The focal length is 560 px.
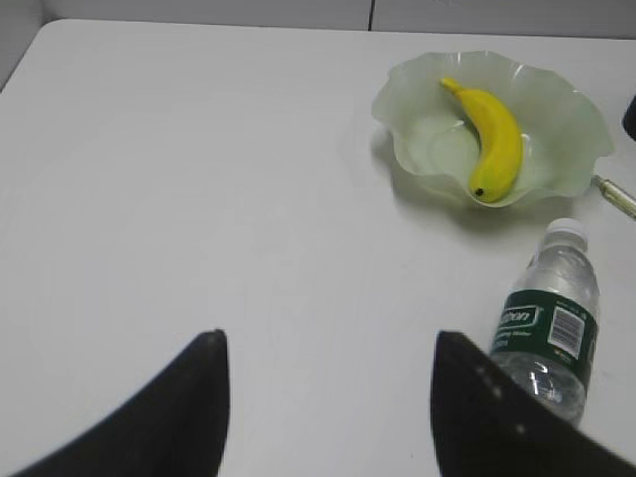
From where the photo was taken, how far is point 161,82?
0.60 metres

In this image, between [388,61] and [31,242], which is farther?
[388,61]

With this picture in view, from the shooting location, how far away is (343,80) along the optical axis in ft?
2.04

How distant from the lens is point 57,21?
0.67 metres

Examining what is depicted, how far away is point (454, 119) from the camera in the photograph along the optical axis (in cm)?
57.9

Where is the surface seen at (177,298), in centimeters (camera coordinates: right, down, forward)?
(-10.4, 4.4, 41.6)

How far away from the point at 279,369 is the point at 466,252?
0.607 ft

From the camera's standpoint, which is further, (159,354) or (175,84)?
(175,84)

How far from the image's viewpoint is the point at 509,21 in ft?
2.32

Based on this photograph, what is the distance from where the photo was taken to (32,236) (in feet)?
1.46

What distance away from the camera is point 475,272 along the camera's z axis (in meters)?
0.45

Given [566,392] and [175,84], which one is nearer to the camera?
[566,392]

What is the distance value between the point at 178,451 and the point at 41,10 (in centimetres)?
72.2

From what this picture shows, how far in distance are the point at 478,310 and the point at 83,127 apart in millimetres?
401

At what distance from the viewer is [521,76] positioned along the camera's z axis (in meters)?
0.57

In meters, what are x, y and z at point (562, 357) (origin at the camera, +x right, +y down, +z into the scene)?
(0.147, 0.071, 0.341)

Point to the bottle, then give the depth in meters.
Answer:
(544, 328), 0.355 meters

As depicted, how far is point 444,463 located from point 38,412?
1.049 feet
